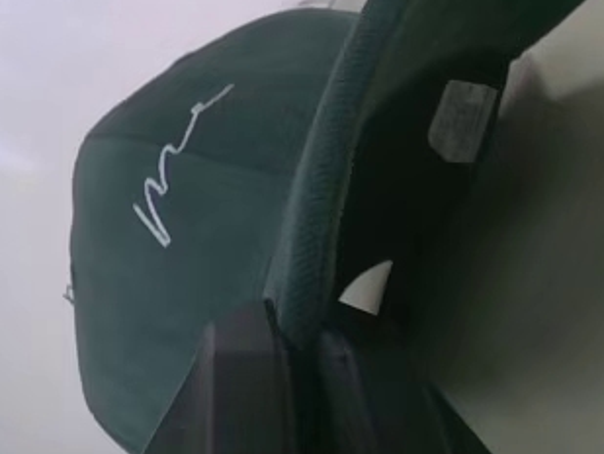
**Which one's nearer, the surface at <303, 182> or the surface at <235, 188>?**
the surface at <303, 182>

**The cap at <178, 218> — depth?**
21.7 centimeters

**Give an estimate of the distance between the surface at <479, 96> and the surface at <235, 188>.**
7.0 centimeters

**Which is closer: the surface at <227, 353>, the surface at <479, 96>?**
the surface at <227, 353>

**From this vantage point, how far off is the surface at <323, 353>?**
8.2 centimeters

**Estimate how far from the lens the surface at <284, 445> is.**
6.7 centimeters

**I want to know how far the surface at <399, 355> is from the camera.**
7.9 centimeters

